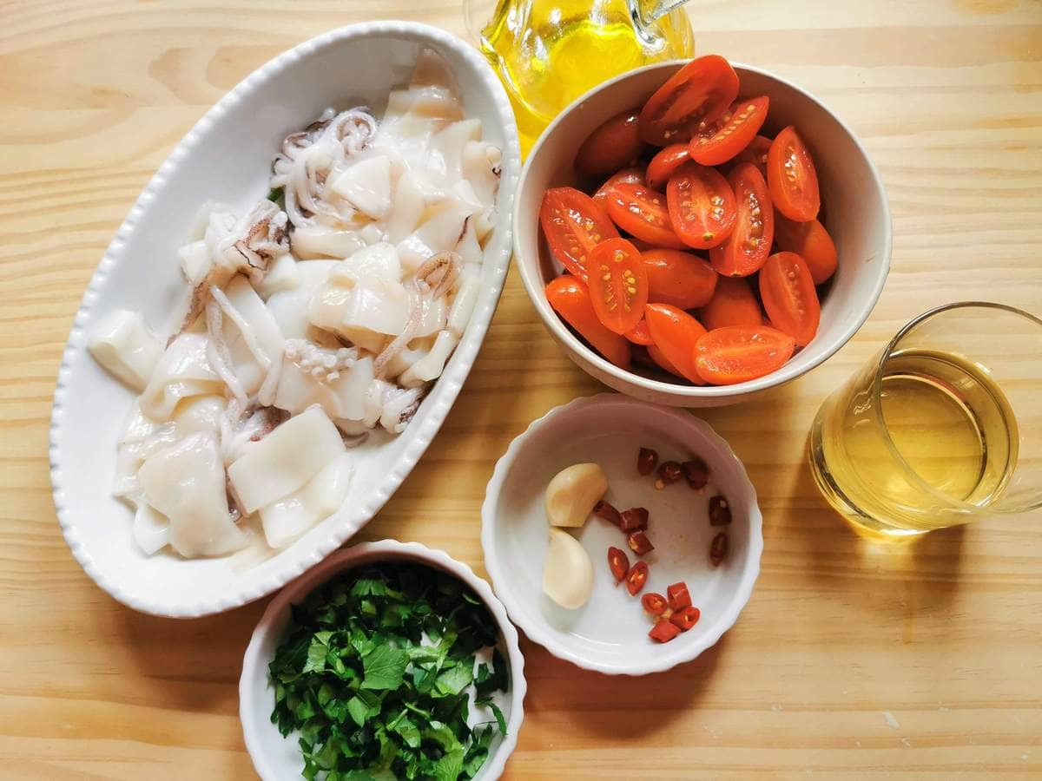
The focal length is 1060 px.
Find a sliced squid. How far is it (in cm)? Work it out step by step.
Position in the image: (192, 496)
Edges: (171, 444), (217, 555)
Size in the image = sqrt((217 - 171)^2 + (555 - 444)^2) = 120 px
Physical size: about 4.7 cm
Depth = focal length * physical size / size in the image = 1060 * 4.7 / 120 = 41.5 cm
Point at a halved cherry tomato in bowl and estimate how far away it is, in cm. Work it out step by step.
Position in the image: (746, 225)
Edges: (739, 276), (755, 167)
Size in the image = sqrt((755 - 739)^2 + (276 - 167)^2) = 110 px
Physical size: about 4.0 cm
Depth = focal length * physical size / size in the image = 1060 * 4.0 / 110 = 38.5 cm
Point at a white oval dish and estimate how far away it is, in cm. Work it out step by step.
Position in the image: (162, 288)
Edges: (113, 593), (392, 22)
Size in the image = sqrt((392 - 113)^2 + (593 - 22)^2) = 636 px
Physical size: about 25.7 cm
Depth = focal length * physical size / size in the image = 1060 * 25.7 / 636 = 42.8 cm
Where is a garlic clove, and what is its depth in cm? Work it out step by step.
Position in the image: (567, 571)
Edges: (559, 529), (573, 609)
Size in the image = sqrt((573 - 559)^2 + (609 - 529)^2) = 81 px
Physical size: about 3.2 cm
Depth = focal length * physical size / size in the image = 1060 * 3.2 / 81 = 41.9 cm
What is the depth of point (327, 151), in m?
0.440
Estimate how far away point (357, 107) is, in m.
0.460
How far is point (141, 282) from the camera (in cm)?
43.4
